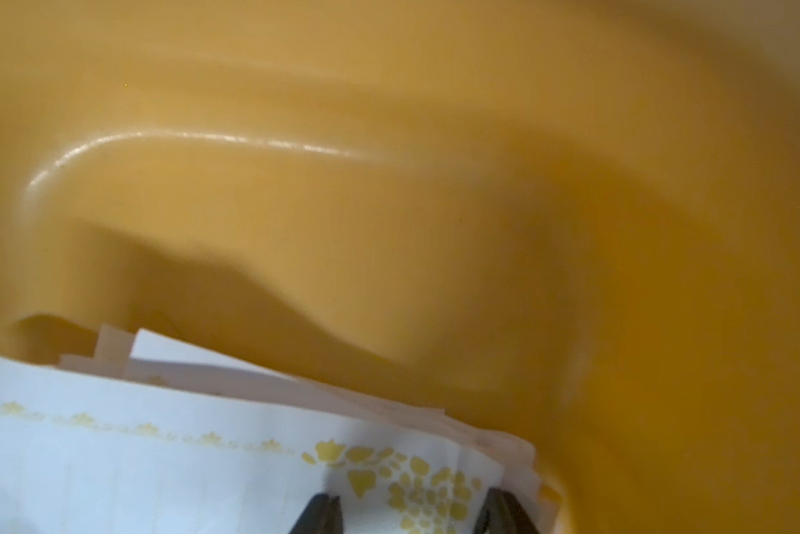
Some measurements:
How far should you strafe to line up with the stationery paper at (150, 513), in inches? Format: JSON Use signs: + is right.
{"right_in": -2.3}

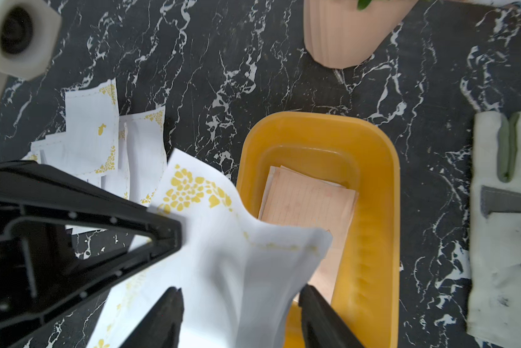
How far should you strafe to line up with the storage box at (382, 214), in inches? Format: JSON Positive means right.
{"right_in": 5.8}

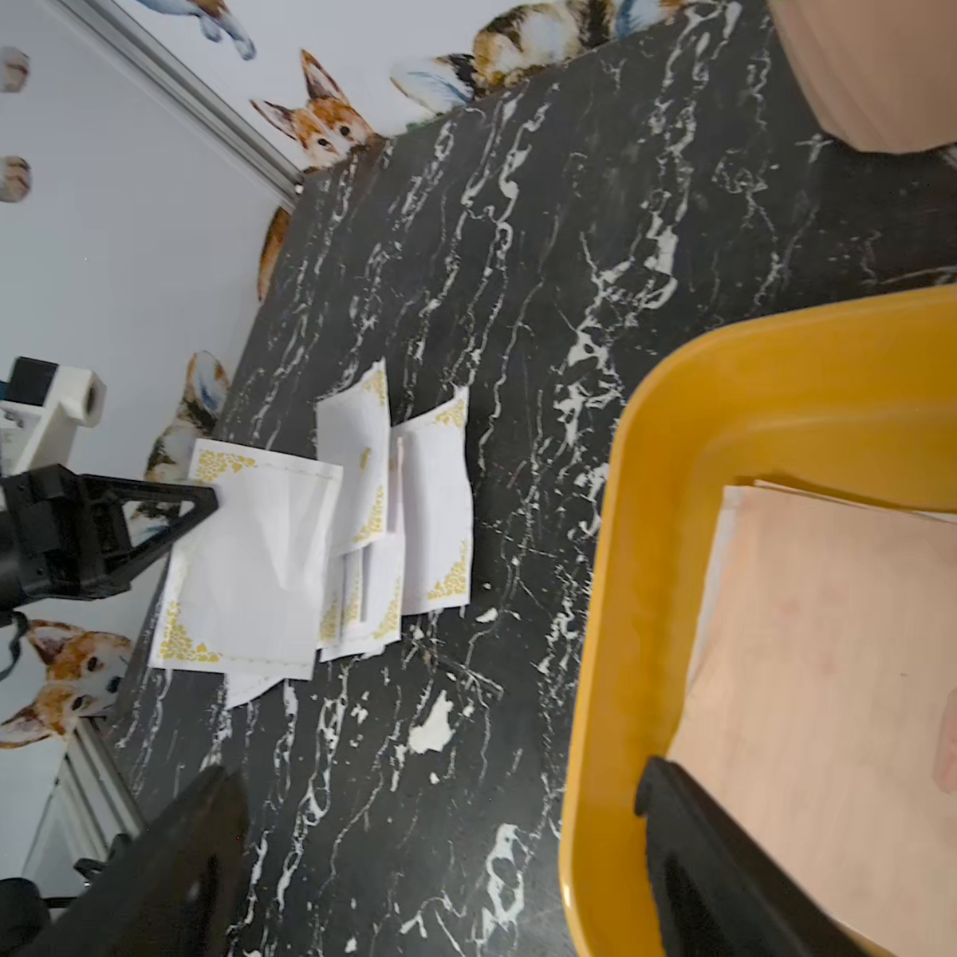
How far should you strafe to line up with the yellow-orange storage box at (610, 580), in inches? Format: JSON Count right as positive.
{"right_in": 2.7}

